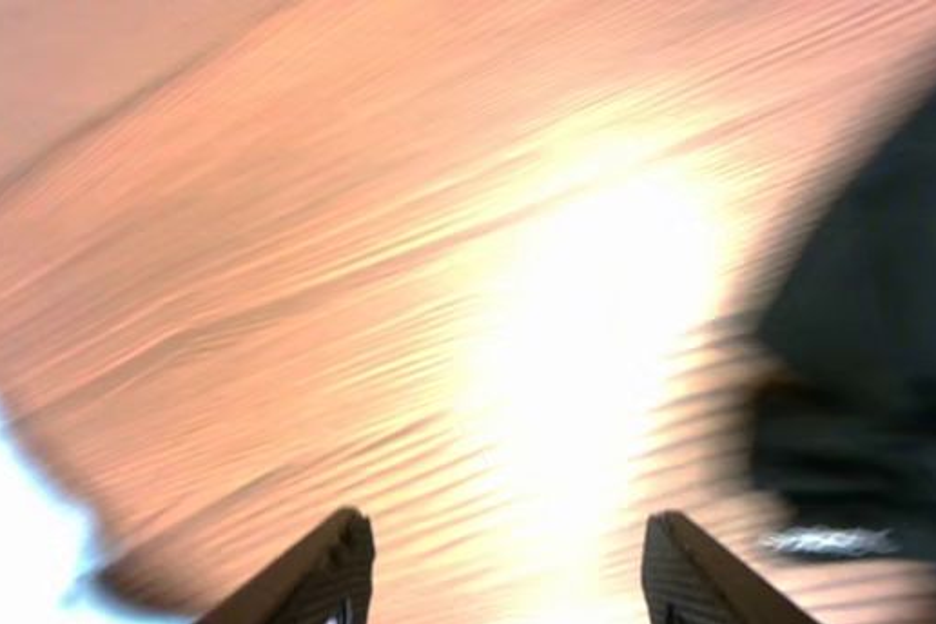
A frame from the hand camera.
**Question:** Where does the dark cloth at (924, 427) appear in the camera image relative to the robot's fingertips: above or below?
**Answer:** Above

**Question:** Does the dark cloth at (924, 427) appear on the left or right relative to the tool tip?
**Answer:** Right

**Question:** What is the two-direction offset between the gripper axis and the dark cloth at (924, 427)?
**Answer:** 178 millimeters to the right, 73 millimeters down

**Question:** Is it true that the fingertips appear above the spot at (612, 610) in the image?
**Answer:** Yes

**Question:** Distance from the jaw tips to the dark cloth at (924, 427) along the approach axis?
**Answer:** 139 millimeters

